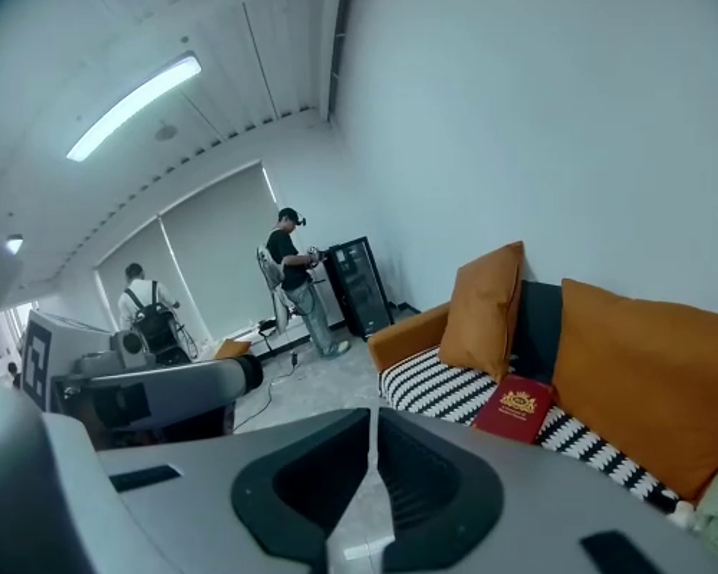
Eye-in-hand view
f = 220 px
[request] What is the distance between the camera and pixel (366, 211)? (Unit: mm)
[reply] 2680 mm
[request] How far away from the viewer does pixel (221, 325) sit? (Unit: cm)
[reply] 292.4 cm
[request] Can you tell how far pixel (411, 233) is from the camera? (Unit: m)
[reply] 1.703 m
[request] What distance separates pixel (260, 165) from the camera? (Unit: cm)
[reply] 263.5 cm
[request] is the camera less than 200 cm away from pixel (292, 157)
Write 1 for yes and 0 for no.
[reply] 0
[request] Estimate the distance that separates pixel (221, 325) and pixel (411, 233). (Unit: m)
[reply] 2.880 m
